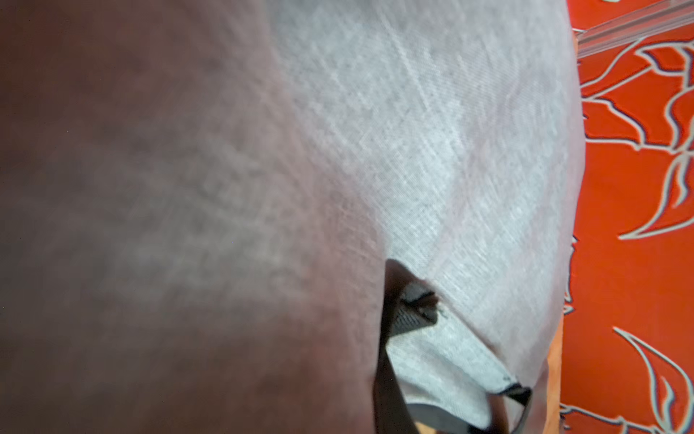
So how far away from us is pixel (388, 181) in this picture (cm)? Roughly 7.6 centimeters.
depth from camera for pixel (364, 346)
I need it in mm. The depth is 73 millimeters.
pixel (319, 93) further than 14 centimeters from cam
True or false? False
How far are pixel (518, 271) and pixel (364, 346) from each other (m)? Looks like 0.110 meters.
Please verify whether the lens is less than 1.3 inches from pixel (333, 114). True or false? False
